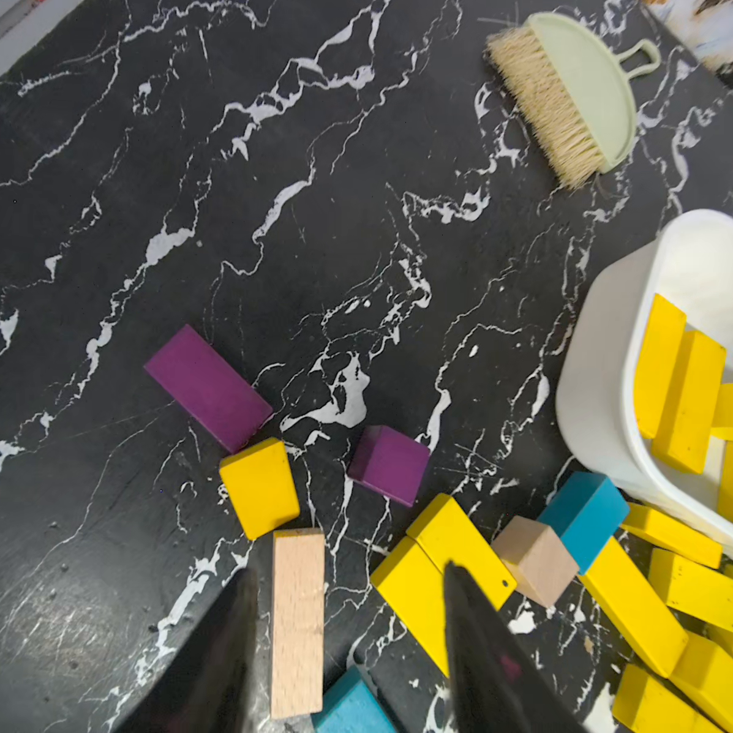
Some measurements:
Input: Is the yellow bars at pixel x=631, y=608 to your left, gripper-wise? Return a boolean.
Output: false
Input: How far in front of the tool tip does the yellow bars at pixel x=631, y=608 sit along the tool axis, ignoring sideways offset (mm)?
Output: 92
